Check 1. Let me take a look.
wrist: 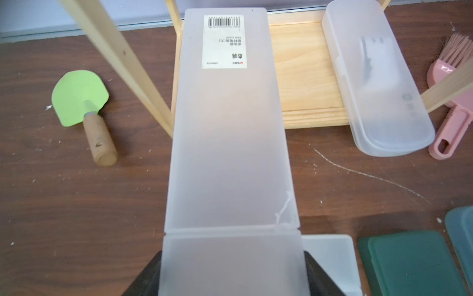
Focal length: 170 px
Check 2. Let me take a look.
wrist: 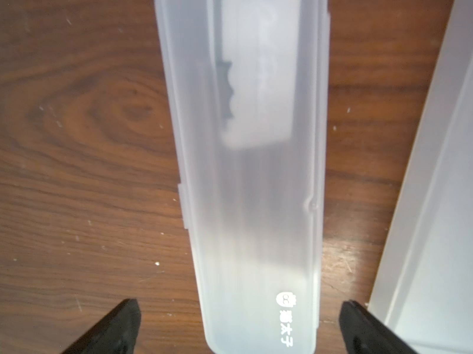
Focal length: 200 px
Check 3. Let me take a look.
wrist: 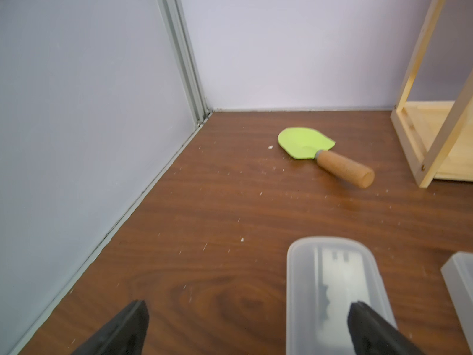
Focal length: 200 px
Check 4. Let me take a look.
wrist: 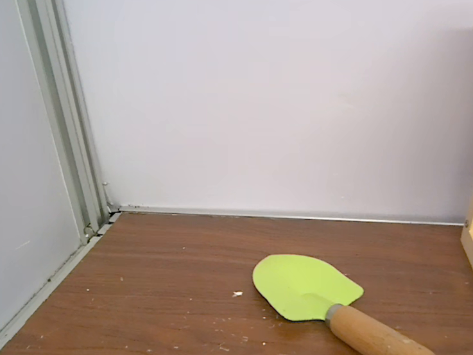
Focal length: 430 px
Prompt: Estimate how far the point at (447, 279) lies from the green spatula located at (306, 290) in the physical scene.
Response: 12.2 cm

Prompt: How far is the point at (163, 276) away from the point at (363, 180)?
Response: 24.6 cm

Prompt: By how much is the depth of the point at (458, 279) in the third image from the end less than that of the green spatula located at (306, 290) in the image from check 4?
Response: 24.7 cm

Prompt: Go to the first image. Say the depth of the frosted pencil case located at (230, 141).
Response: 10.5 cm

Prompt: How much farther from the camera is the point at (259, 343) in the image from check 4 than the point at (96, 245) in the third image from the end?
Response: 14.4 cm

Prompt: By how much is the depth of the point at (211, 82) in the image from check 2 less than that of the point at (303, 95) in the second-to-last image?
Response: 33.8 cm

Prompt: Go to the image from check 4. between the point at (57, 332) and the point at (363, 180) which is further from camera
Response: The point at (363, 180)

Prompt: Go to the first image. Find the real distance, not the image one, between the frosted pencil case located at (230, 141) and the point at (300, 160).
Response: 14.1 cm

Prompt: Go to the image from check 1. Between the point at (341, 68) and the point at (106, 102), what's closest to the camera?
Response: The point at (341, 68)

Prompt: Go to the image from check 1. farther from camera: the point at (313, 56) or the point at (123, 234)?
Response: The point at (313, 56)

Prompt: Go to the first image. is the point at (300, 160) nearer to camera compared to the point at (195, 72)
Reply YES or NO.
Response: NO

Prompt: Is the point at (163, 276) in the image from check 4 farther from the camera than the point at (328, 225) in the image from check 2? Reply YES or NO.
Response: YES

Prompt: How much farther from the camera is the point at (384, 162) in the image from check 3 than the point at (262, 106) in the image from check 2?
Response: 15.8 cm

